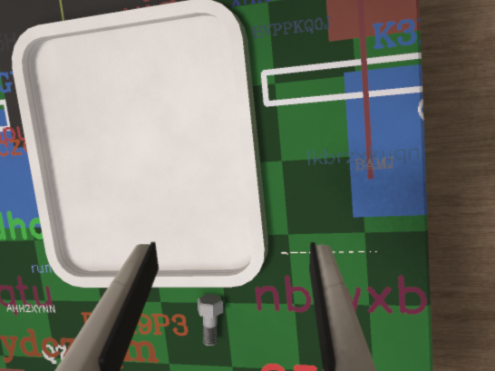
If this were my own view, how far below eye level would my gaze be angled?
About 72 degrees

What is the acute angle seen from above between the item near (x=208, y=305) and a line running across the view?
About 89 degrees

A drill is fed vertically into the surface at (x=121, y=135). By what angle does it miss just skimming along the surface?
About 90 degrees

